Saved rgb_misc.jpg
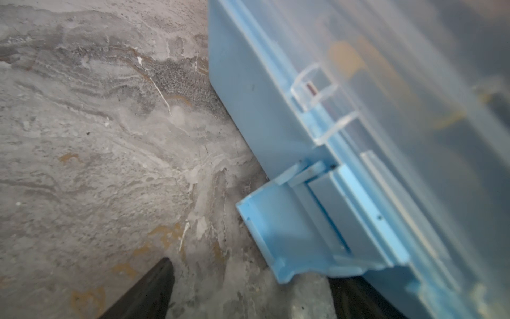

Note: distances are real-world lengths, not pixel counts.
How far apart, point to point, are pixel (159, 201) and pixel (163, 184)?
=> ~0.010 metres
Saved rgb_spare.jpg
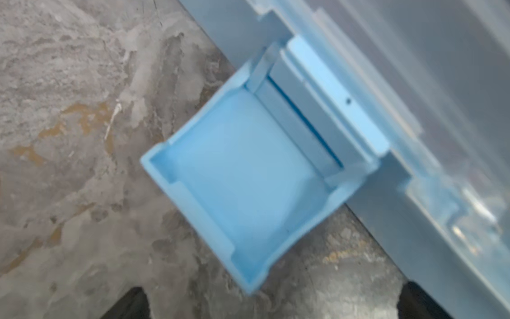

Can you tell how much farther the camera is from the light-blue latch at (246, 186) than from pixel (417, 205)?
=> Approximately 0.028 metres.
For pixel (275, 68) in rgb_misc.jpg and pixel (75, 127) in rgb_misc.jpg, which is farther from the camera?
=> It's pixel (75, 127) in rgb_misc.jpg.
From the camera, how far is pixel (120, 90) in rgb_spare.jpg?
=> Close to 0.132 metres.
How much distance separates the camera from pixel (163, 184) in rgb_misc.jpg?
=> 0.114 metres or so.
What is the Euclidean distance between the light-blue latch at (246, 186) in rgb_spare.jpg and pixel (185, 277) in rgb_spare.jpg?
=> The distance is about 0.053 metres.
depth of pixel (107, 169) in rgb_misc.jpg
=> Pixel (107, 169) in rgb_misc.jpg sits about 0.110 metres away.
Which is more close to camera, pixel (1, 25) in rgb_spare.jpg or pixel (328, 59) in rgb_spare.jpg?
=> Should be pixel (328, 59) in rgb_spare.jpg.
